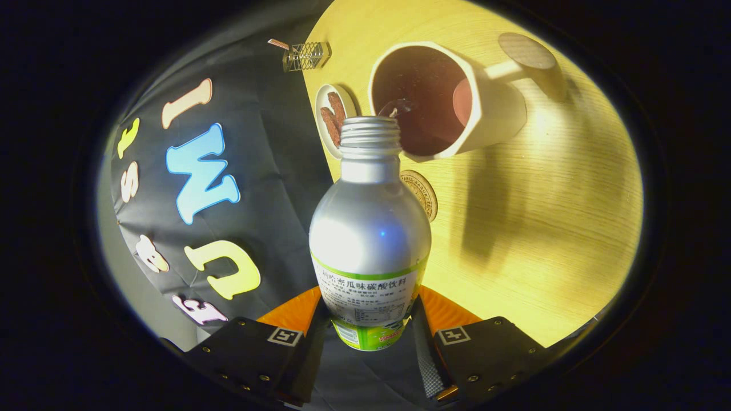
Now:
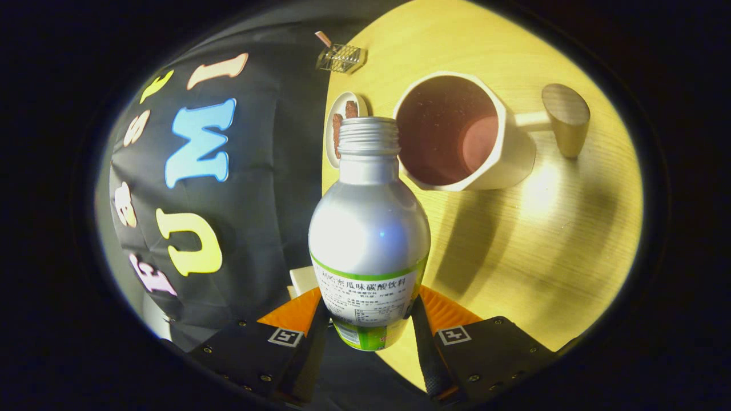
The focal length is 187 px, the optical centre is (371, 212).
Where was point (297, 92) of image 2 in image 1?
[277, 99]
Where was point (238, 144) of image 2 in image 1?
[239, 163]
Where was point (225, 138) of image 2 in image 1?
[224, 162]
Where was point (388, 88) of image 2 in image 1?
[362, 71]
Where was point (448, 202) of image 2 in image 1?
[455, 165]
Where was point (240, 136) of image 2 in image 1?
[238, 156]
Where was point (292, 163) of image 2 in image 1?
[297, 165]
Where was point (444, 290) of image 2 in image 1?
[477, 254]
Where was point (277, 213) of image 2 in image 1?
[299, 216]
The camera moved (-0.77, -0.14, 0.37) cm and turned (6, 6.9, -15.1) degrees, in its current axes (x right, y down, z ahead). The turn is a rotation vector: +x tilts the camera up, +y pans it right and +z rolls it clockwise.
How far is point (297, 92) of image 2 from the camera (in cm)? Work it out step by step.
Match in image 1: (277, 99)
Lens distortion: too large to triangulate
Depth by eye ≈ 54.8 cm
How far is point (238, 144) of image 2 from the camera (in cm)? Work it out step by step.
Match in image 1: (239, 163)
Lens distortion: too large to triangulate
Depth by eye ≈ 50.2 cm
